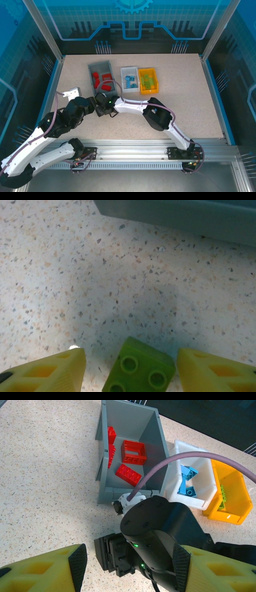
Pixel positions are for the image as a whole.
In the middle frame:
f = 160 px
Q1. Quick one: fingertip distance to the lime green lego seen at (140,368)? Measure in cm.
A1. 1.1 cm

